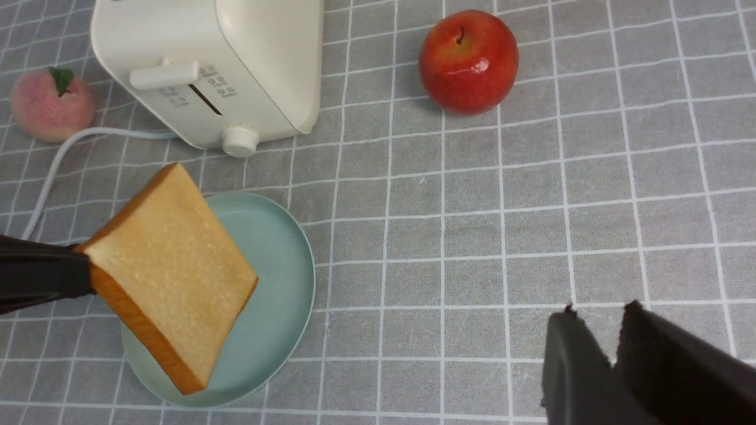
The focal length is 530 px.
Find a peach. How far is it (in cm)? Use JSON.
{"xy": [50, 109], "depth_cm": 55.1}
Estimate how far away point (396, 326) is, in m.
0.418
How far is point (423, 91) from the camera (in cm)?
49.0
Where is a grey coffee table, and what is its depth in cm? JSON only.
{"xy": [531, 236], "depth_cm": 41.1}
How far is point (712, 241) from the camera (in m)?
0.371
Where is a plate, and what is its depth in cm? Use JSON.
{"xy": [277, 277], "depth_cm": 46.3}
